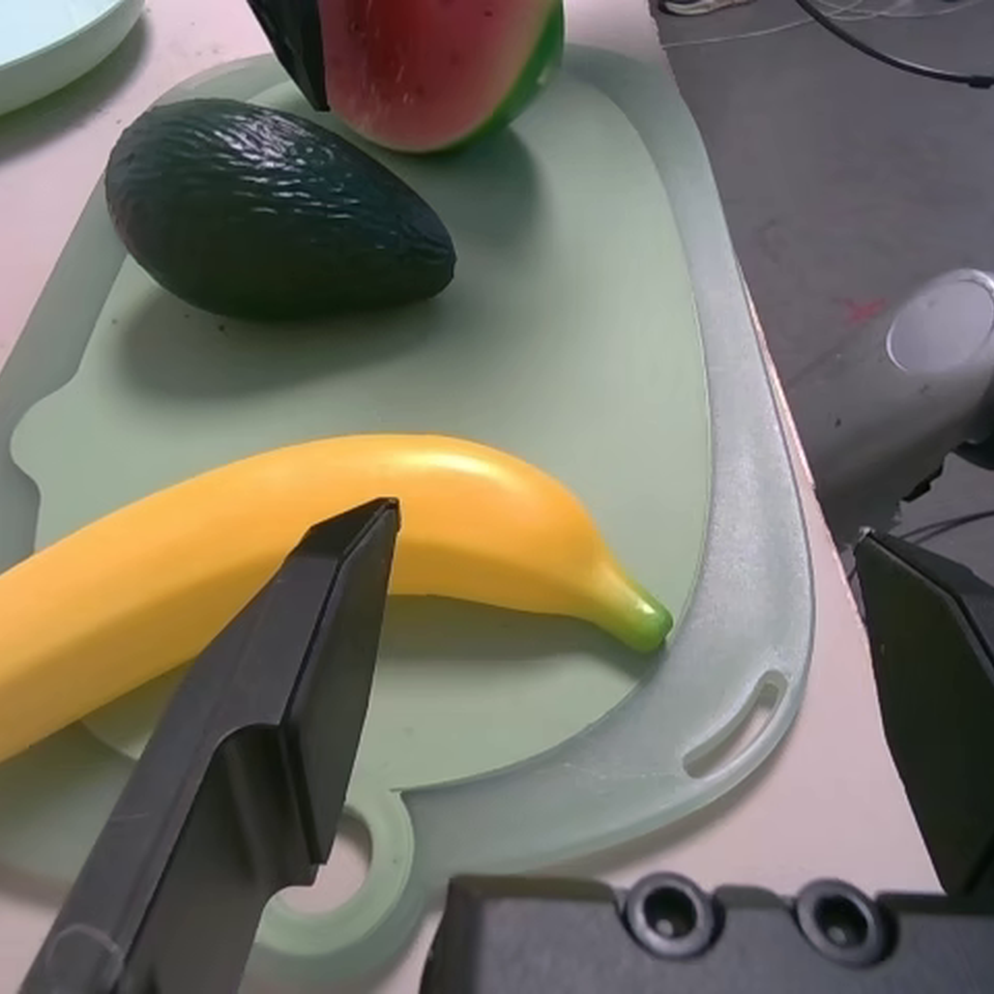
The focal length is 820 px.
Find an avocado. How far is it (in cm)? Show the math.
Pixel: (280, 208)
Opposite edges: (103, 181), (456, 255)
Span in pixels = sqrt((456 - 103)^2 + (255 - 181)^2) = 361 px
True span ≈ 9.8 cm
Distance from the camera = focal length * true span / span in pixels = 820 * 9.8 / 361 = 22.3 cm
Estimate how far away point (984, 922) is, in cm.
6.0
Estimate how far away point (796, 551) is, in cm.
19.7
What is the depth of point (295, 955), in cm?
14.9
